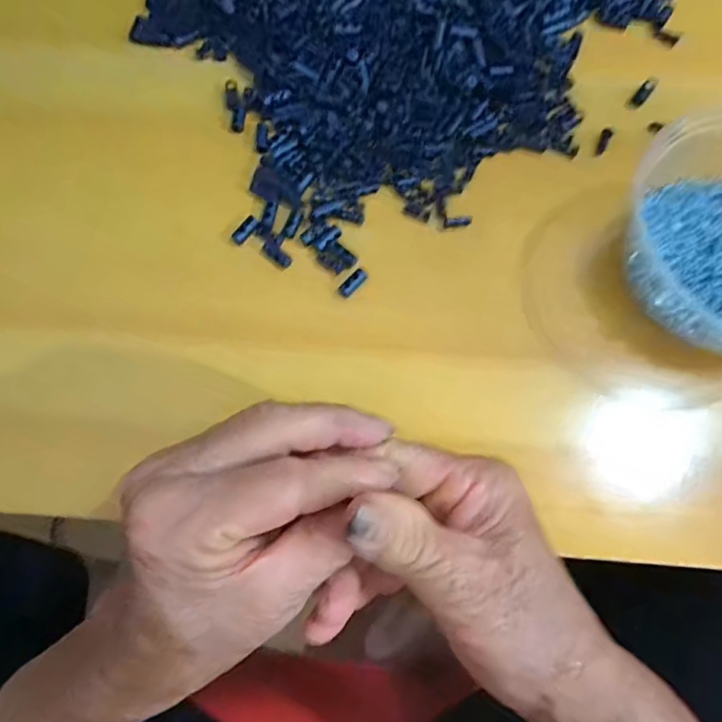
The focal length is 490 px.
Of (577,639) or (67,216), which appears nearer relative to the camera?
(577,639)

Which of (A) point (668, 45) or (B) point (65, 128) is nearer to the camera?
(A) point (668, 45)

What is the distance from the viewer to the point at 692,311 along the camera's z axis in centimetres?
24.6

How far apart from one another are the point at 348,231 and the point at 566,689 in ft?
0.78

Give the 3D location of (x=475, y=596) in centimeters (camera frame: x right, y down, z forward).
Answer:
(3.8, 7.8, 16.3)

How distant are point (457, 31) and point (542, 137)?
0.290ft

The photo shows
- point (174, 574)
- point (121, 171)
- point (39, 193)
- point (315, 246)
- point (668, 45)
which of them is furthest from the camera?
point (121, 171)

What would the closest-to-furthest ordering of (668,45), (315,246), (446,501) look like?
(446,501) < (315,246) < (668,45)

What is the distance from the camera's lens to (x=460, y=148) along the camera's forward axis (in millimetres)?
304

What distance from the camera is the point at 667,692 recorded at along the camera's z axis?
179mm

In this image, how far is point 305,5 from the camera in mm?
322

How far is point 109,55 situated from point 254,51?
0.26m

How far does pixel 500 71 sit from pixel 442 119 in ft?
0.17

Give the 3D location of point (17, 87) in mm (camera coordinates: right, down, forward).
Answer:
(-268, -213, 382)

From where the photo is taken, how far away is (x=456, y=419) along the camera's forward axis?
27.0 centimetres

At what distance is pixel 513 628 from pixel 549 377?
0.471 feet

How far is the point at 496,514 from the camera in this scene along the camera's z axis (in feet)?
0.59

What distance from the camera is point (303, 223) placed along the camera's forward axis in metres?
0.29

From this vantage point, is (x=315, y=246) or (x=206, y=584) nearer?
(x=206, y=584)

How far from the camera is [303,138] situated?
0.30m

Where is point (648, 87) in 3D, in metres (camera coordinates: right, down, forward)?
(0.185, -0.175, 0.315)

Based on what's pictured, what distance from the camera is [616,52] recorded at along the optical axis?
33.0cm

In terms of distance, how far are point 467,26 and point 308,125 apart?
0.403 ft
